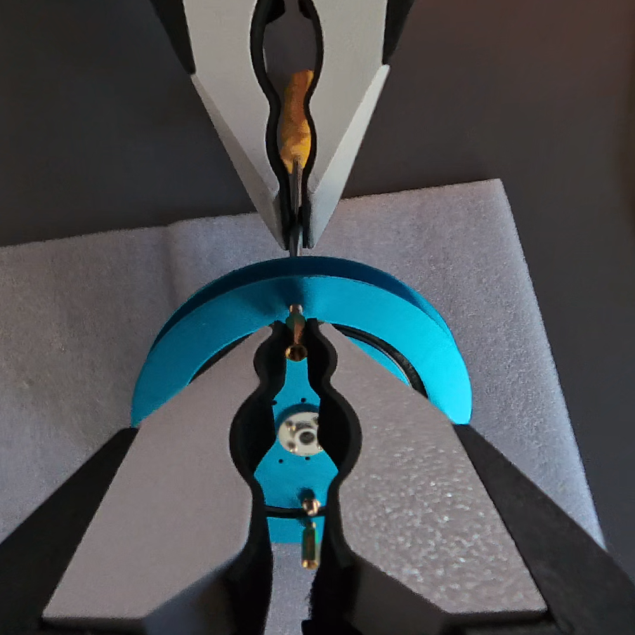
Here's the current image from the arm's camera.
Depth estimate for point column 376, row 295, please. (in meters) Depth: 0.158m.
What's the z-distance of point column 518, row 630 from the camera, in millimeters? Estimated at 60mm.
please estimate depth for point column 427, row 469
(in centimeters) Roughly 8.4cm.
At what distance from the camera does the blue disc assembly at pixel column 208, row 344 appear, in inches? About 6.2in.
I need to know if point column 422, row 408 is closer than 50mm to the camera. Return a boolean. False
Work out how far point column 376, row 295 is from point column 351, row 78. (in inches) It's about 2.7in.
